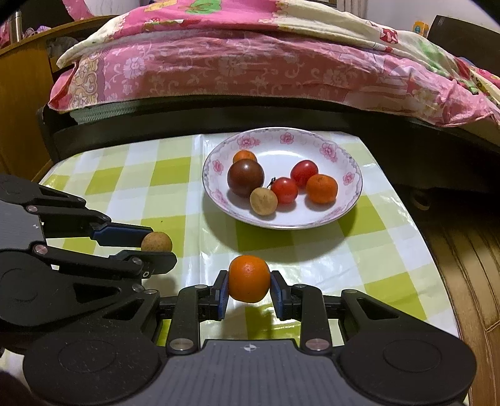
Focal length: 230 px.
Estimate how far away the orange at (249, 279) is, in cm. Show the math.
True size ≈ 2.9 cm
Endpoints: (249, 255), (249, 303)
Size in the image = 303 − 255 = 48 px
Distance from the camera = focal length × true size ÷ size in the image = 230 × 2.9 ÷ 48 = 13.9 cm
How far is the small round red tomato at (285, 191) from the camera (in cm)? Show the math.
True size ≈ 2.9 cm
Endpoints: (278, 178), (291, 202)
Size in the image = √((291 − 278)² + (202 − 178)²) = 27 px
Distance from the camera = focal length × true size ÷ size in the image = 230 × 2.9 ÷ 27 = 24.7 cm
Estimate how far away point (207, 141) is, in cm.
34.4
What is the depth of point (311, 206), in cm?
25.0
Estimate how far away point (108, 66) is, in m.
0.28
